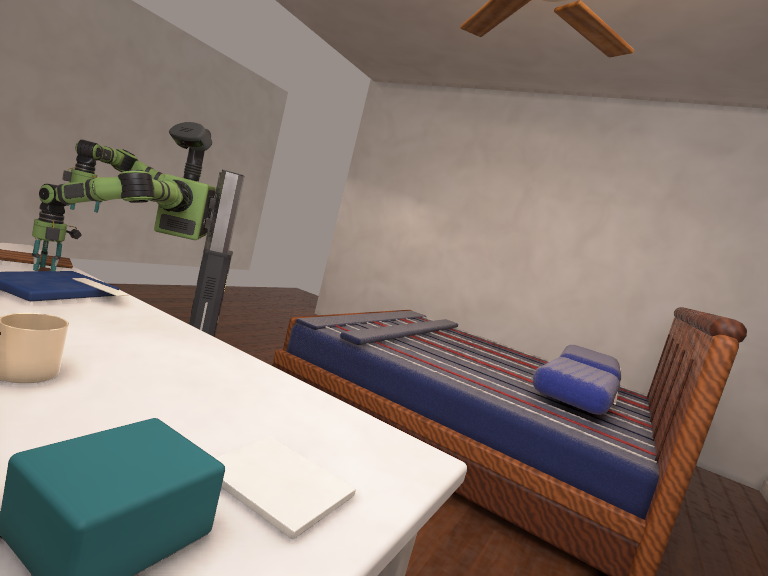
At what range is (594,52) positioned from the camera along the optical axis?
10.092 feet

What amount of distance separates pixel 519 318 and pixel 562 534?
2.435m

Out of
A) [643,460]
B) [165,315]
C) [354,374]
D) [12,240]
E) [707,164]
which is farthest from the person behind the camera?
[12,240]

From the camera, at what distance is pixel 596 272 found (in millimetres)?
3768

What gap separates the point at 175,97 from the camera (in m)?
5.333

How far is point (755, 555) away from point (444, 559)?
1.834 m

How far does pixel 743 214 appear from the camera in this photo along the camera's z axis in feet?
10.802

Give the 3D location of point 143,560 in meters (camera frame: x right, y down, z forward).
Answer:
(-0.240, 0.272, 0.444)

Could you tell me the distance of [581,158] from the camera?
383.8cm

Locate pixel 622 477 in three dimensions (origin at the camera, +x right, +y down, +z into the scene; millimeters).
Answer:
(937, 744, 1748)

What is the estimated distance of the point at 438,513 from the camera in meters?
1.956

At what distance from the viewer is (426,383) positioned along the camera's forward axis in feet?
7.114

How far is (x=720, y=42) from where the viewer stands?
8.535 feet

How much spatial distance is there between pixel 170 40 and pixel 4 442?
18.959 ft

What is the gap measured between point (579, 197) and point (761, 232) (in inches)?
50.25

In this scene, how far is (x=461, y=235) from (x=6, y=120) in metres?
4.347

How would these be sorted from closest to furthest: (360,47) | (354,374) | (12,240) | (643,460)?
(643,460), (354,374), (360,47), (12,240)

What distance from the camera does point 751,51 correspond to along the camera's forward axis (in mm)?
2611

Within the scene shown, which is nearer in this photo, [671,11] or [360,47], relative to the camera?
[671,11]

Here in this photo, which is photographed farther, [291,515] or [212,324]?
[212,324]

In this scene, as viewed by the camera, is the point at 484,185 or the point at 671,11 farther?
the point at 484,185

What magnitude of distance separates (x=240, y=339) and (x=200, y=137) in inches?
86.00

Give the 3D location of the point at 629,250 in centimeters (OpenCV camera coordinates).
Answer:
(201.3, -30.8, 365.1)
